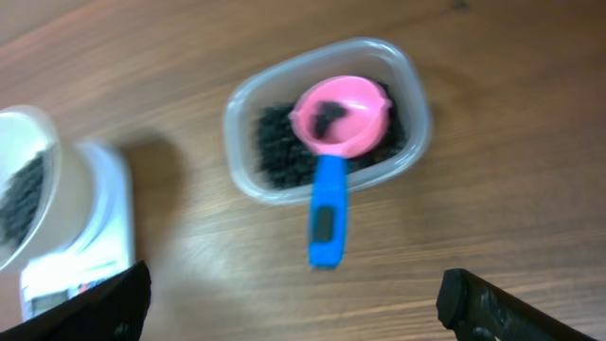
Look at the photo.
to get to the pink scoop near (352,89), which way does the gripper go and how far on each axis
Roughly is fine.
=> Right by 45 millimeters, then up by 23 millimeters, then forward by 204 millimeters
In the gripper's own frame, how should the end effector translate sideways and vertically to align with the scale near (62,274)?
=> Left by 277 millimeters, then down by 185 millimeters
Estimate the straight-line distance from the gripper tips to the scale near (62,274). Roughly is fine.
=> 386 millimeters
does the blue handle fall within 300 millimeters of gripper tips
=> Yes
